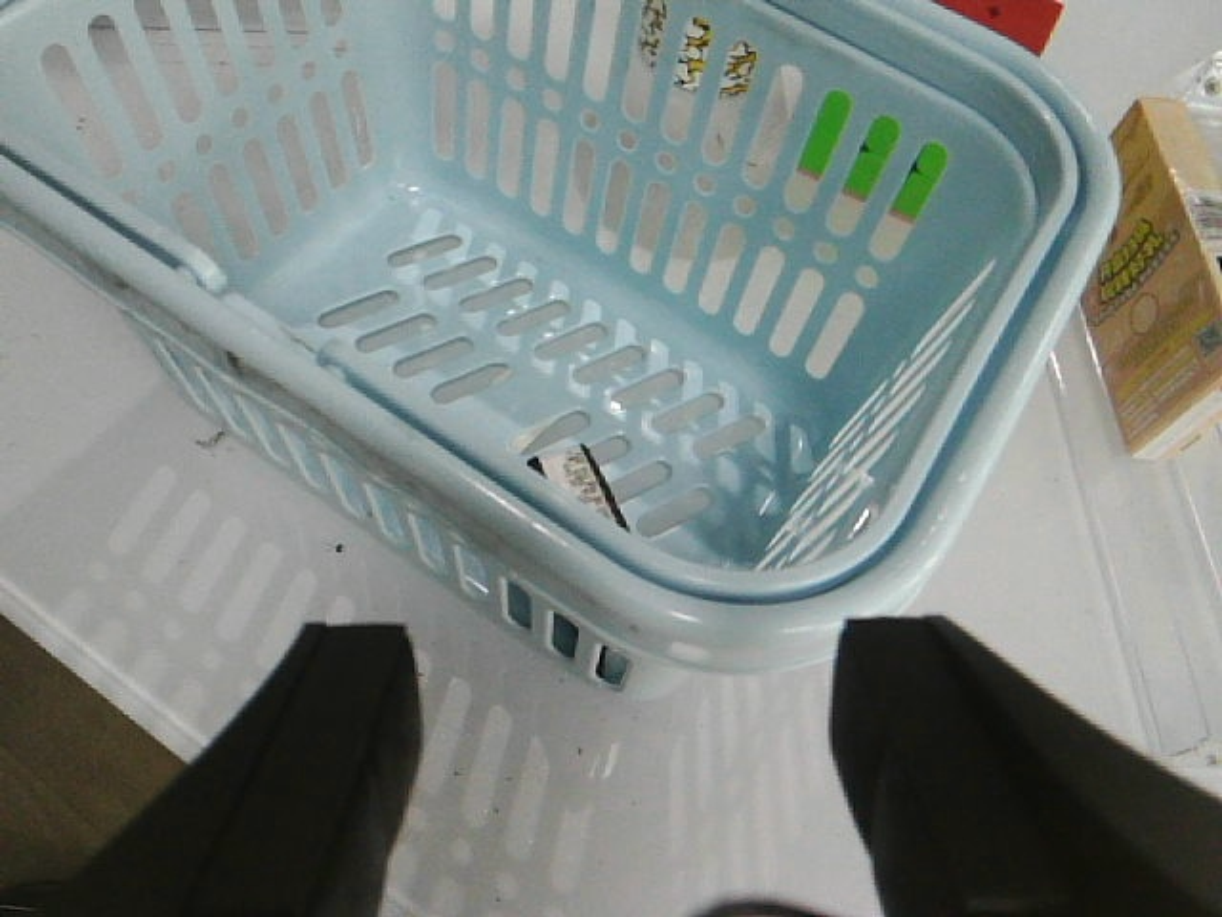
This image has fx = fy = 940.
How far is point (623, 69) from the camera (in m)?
0.369
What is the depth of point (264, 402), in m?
0.224
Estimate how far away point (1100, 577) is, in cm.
42.1
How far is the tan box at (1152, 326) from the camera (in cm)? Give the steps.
Real size ≈ 17.2 cm
Edge pixels: (1152, 100), (1152, 457)
Apparent size = 457 − 100 = 357 px
Distance = focal length × real size ÷ apparent size = 940 × 17.2 ÷ 357 = 45.3 cm
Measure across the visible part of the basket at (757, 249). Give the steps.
Real size ≈ 29.2 cm
Edge pixels: (151, 346), (1049, 346)
Apparent size = 1049 − 151 = 898 px
